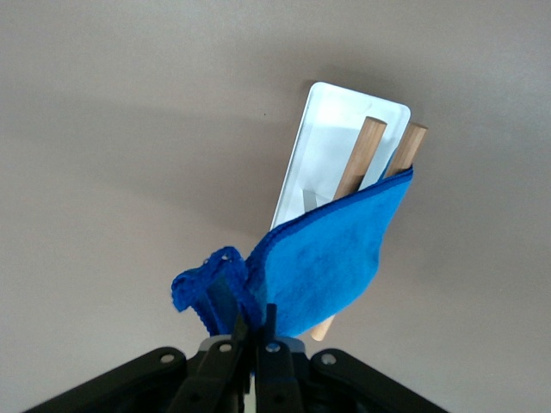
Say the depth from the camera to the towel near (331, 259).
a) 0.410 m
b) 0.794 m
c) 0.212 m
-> c
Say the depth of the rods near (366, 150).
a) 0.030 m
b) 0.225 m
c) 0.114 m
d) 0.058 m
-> b
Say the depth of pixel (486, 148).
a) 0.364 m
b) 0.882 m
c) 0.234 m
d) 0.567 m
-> a
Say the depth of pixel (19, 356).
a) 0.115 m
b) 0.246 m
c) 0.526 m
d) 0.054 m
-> c
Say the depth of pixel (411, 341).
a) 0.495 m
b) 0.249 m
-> a
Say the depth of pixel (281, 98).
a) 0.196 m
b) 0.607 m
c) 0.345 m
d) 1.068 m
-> c
